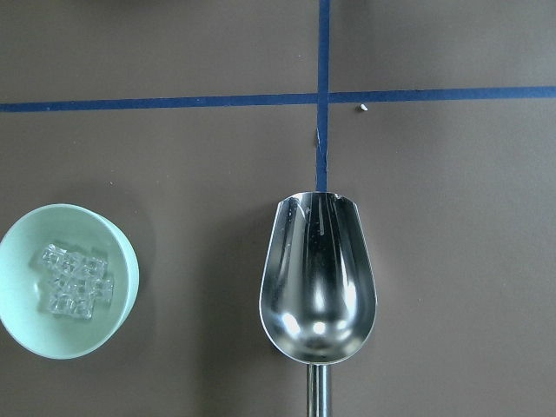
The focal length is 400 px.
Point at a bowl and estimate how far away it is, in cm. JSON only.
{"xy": [55, 336], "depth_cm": 37.9}
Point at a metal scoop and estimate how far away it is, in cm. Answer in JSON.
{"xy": [317, 301], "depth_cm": 34.6}
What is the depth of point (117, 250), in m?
0.395
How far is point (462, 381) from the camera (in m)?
0.354
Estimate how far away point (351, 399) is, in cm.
36.7
